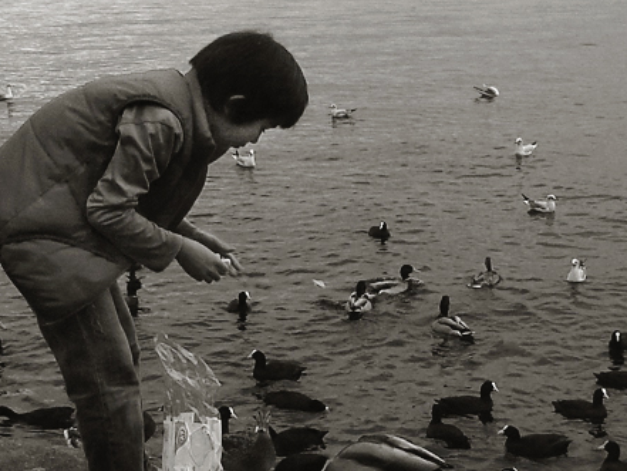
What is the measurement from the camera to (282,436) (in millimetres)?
9902

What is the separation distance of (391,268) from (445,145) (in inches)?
257

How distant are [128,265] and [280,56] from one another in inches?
39.9

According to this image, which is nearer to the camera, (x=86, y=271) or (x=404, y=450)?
(x=86, y=271)

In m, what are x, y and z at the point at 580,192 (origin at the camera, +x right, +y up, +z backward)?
(4.07, 0.65, -17.31)

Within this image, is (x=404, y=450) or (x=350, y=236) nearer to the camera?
(x=404, y=450)

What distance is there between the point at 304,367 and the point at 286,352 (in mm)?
471

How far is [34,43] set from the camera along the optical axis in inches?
1313

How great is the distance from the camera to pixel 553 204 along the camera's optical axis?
16.3m

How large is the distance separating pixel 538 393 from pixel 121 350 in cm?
711

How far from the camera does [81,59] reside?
30.3 m

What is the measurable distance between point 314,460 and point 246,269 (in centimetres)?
601

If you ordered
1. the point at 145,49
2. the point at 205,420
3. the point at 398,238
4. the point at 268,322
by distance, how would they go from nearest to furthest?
the point at 205,420 → the point at 268,322 → the point at 398,238 → the point at 145,49

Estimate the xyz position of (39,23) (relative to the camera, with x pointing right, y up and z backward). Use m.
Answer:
(-8.80, 6.82, -37.80)

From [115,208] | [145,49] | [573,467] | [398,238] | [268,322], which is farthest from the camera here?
[145,49]

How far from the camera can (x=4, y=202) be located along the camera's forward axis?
434 cm

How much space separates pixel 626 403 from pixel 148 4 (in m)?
34.0

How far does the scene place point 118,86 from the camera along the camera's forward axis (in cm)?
426

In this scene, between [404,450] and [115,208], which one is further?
[404,450]

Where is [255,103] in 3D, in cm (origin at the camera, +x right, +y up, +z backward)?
(-21, 48, -424)

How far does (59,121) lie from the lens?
4315mm

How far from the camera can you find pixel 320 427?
10.3 m

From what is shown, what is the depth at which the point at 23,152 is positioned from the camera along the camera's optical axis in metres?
4.37
